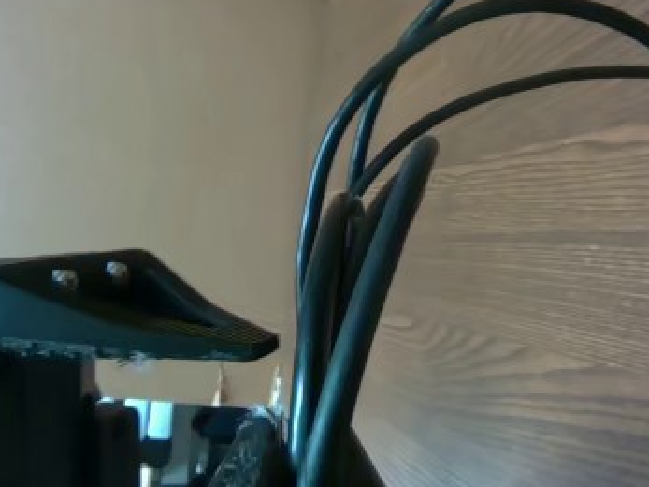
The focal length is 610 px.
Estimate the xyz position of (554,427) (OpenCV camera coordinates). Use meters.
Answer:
(0.166, 0.133, 0.444)

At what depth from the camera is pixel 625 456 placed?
1.256 ft

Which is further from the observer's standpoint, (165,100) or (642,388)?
(165,100)

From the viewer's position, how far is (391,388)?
683 mm

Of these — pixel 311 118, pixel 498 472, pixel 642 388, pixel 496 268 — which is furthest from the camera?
pixel 311 118

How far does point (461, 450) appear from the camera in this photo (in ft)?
1.794

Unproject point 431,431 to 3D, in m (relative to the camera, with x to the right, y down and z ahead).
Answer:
(0.103, 0.182, 0.597)

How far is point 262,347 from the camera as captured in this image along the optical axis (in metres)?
0.157

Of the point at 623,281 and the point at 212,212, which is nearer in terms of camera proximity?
the point at 623,281

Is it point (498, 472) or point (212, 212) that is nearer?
point (498, 472)

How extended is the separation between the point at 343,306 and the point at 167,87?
99.7 centimetres

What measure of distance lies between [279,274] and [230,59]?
0.387m

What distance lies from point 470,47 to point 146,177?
1.949ft

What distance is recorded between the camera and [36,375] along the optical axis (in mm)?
187

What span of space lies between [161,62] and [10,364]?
0.919 m

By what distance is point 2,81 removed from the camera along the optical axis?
0.931 meters

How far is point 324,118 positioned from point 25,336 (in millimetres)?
907

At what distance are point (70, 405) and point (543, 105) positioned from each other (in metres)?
0.431

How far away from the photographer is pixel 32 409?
0.609 ft

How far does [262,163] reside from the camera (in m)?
1.072

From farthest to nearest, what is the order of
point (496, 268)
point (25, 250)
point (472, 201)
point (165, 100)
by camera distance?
point (165, 100) → point (25, 250) → point (472, 201) → point (496, 268)

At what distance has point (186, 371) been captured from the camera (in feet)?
3.367

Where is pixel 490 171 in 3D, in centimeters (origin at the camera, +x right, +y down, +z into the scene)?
(15.2, -6.6, 55.5)
